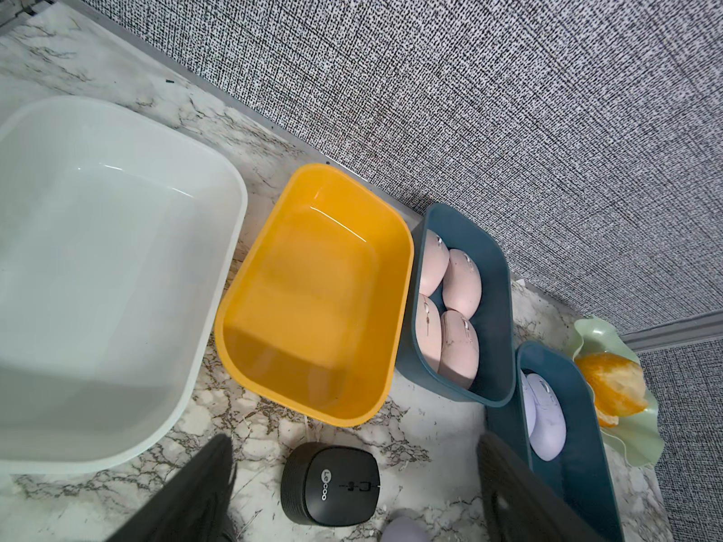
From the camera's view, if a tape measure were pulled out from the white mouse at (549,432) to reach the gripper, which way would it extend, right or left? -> left
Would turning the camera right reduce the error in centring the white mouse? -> yes
